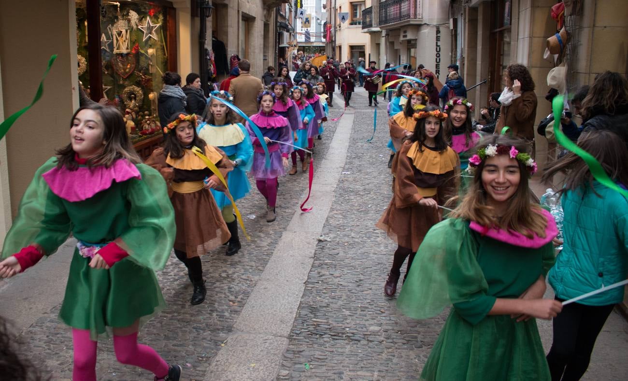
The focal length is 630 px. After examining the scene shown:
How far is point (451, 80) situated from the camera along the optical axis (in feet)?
42.0

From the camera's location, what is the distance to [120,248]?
3.18 meters

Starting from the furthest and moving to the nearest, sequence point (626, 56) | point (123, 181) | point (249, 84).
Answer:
point (249, 84)
point (626, 56)
point (123, 181)

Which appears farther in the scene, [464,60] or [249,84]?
[464,60]

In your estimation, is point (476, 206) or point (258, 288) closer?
point (476, 206)

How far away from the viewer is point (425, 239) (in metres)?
2.71

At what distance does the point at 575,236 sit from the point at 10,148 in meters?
5.41

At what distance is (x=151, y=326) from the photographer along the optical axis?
183 inches

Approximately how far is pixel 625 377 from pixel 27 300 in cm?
443

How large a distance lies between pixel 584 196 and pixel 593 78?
4.70m

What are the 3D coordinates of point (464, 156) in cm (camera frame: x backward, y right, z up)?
(-555, 132, 30)

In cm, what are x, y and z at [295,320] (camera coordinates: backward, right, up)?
(-483, -14, -100)

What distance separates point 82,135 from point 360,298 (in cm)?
283

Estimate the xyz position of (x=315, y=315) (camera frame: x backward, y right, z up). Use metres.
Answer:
(-4.92, 0.01, -0.98)

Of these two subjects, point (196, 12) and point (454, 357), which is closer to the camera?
point (454, 357)

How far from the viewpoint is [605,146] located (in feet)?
10.5

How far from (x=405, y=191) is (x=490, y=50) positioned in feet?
38.2

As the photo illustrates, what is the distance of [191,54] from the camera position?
12.9m

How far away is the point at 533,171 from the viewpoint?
2891mm

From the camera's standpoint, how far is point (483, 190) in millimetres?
2916

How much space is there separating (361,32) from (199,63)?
36.9 metres

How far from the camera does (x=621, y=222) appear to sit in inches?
119

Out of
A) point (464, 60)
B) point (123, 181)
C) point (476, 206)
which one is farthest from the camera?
point (464, 60)
